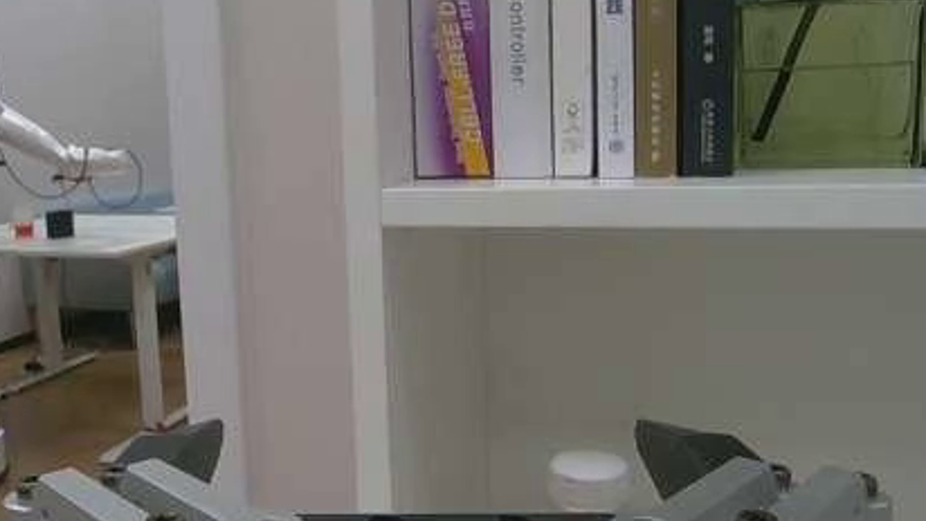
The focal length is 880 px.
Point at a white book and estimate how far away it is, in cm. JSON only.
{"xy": [520, 3], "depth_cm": 44.9}
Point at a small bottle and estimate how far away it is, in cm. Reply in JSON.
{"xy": [843, 104], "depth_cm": 45.7}
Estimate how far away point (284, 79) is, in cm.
70.0
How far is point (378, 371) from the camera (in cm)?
43.7
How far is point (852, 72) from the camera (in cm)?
45.3
